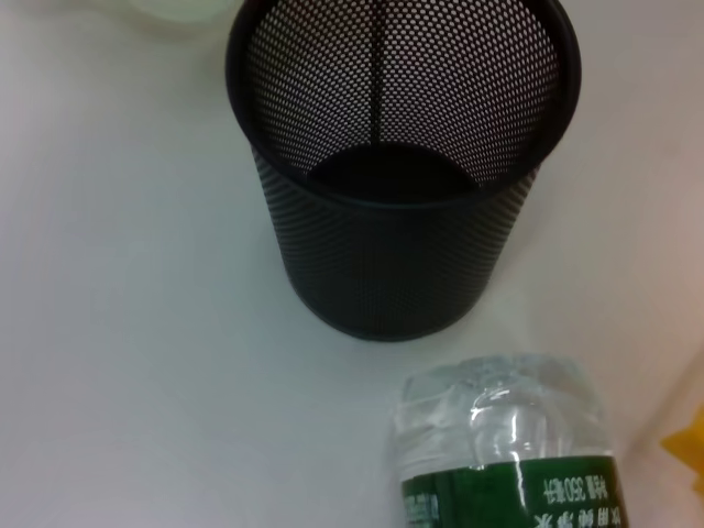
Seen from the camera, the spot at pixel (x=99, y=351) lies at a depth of 9.2 in.
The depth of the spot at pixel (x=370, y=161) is 10.1 in.
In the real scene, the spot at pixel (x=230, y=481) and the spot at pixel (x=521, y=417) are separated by 3.8 in, point to point.
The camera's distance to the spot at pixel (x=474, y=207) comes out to 6.0 in.
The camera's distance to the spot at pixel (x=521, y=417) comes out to 6.9 in.
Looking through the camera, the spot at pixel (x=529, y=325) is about 9.3 in away.
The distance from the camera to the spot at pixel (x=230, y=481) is 8.5 in.
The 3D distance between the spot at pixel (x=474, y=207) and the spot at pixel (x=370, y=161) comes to 4.3 in.
